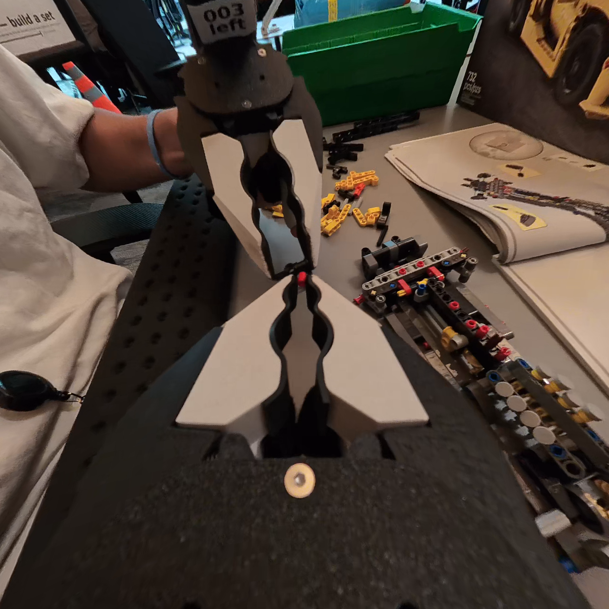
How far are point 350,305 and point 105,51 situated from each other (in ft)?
11.926

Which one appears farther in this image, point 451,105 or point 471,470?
point 451,105

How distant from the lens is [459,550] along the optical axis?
41 millimetres

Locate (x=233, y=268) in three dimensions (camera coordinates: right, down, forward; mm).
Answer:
(-76, -38, 273)

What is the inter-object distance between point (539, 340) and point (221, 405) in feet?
0.752

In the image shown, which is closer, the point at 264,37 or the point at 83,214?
the point at 83,214

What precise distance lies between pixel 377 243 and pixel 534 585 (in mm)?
253

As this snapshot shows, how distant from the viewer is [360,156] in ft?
1.253

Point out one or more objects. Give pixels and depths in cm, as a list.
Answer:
- open instruction booklet [494,184]: 28.9 cm

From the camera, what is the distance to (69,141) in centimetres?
28.8

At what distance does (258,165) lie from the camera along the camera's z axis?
7.54 inches

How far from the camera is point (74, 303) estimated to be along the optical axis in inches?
9.61

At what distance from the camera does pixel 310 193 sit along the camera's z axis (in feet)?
0.549

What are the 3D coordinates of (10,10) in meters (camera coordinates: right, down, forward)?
(-0.497, -0.497, 0.432)

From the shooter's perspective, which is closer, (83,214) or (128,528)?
(128,528)

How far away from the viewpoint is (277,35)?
102.8cm

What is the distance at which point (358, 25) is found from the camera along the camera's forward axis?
495mm

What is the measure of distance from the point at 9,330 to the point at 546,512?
353 millimetres
